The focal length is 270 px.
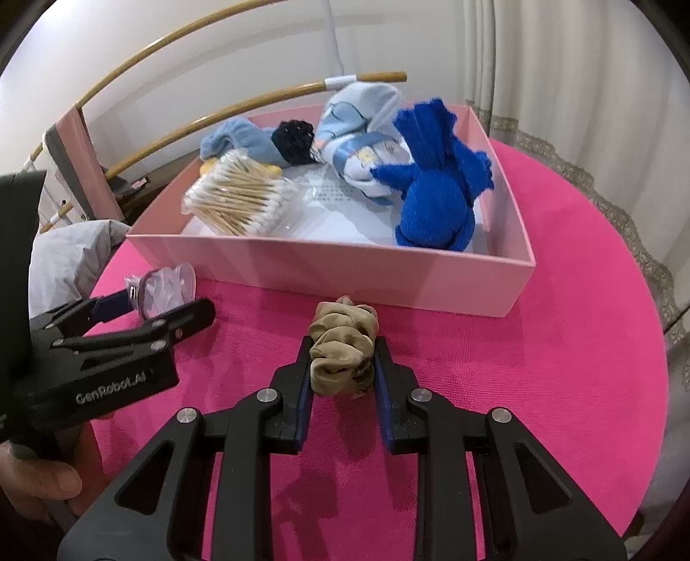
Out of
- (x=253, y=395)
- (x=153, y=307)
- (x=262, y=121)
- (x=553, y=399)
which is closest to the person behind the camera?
(x=253, y=395)

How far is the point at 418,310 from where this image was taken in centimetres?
14.5

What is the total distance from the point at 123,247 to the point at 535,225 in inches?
17.40

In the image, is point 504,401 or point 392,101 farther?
point 392,101

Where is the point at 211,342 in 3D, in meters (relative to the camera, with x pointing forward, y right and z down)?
(0.152, -0.084, 0.040)

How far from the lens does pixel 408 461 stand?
9.8 centimetres

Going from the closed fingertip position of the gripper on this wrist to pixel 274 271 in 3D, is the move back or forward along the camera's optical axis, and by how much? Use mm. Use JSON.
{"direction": "forward", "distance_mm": 21}

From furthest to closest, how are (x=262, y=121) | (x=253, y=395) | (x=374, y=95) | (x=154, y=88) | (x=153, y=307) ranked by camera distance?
(x=154, y=88), (x=262, y=121), (x=374, y=95), (x=153, y=307), (x=253, y=395)

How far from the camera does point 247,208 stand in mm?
179

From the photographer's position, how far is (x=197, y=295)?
17.6 centimetres

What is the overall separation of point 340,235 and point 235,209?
79 mm

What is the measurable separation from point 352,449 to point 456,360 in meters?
0.07

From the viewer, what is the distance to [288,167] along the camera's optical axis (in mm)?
262

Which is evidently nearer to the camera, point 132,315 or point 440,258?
point 440,258

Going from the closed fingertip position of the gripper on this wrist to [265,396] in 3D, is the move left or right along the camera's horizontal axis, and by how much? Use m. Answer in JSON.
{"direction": "left", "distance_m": 0.025}

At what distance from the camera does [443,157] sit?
0.13 m

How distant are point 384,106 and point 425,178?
0.316 ft

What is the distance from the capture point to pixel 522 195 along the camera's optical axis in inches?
7.75

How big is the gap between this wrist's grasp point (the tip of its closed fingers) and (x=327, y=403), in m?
0.03

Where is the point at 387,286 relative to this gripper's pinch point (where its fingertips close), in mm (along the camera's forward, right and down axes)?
(7, 22, -33)

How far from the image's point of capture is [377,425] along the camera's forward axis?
0.366ft

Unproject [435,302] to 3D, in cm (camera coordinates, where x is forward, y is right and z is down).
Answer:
(13.6, 4.9, 1.2)

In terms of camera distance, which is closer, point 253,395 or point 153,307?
point 253,395

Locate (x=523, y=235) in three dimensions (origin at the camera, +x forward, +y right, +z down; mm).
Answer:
(106, 87, -21)

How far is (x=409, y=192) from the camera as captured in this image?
14.7 centimetres

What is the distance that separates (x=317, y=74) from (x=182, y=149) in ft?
2.80

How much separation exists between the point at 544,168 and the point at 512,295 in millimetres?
228
